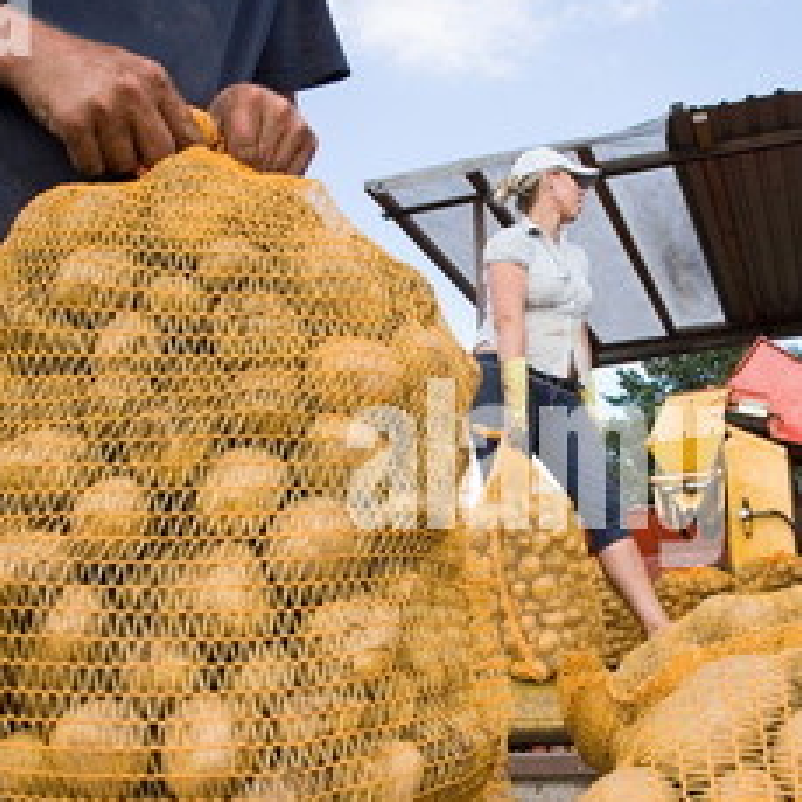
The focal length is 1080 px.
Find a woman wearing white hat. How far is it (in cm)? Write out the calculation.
Location: (555, 362)
Edge pixels: (516, 162), (646, 632)
Apparent span = sqrt((646 - 516)^2 + (632 - 162)^2) = 488 px
Actual span: about 155.5 cm
Depth = focal length * actual span / apparent span = 1080 * 155.5 / 488 = 344.1 cm
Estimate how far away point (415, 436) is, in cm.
178.1
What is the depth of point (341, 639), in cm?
160.2
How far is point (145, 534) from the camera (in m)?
1.616
